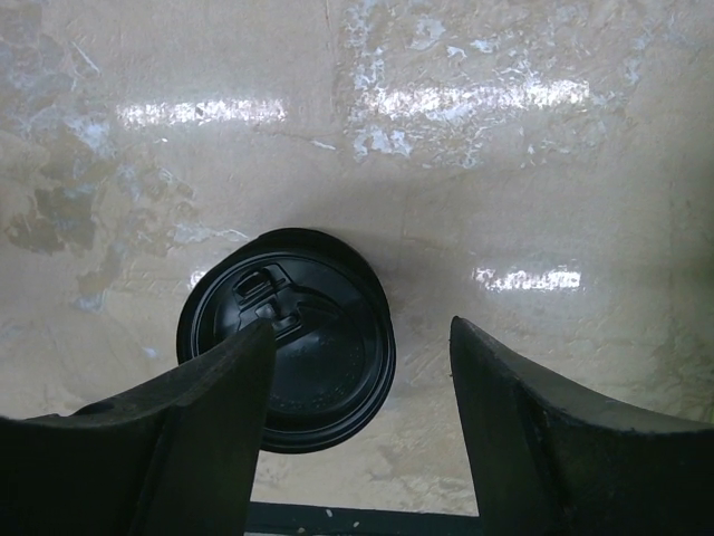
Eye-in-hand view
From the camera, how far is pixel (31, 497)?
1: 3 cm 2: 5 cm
2: 5 cm
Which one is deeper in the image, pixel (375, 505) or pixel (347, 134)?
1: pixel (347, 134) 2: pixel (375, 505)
2: pixel (375, 505)
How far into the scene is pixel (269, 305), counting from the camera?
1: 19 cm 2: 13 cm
1: 19 cm
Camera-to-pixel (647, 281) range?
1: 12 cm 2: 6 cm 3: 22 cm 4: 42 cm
3: 22 cm
